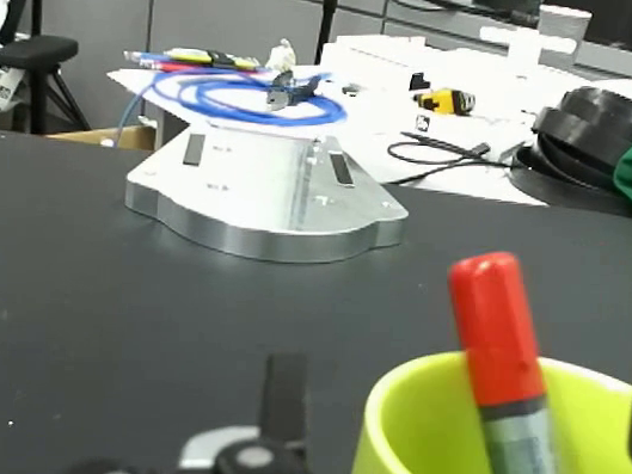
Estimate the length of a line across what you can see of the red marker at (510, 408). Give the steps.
True size ≈ 1.5 cm
Edge pixels: (481, 415), (544, 402)
Size in the image = sqrt((544 - 481)^2 + (415 - 402)^2) = 64 px
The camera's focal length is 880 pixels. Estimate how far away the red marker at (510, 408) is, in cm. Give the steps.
Distance = focal length * true size / size in the image = 880 * 1.5 / 64 = 20.6 cm
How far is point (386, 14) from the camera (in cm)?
235.5
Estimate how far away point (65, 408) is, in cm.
34.9
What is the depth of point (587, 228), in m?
0.713
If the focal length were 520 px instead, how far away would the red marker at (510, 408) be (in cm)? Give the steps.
Distance = focal length * true size / size in the image = 520 * 1.5 / 64 = 12.2 cm
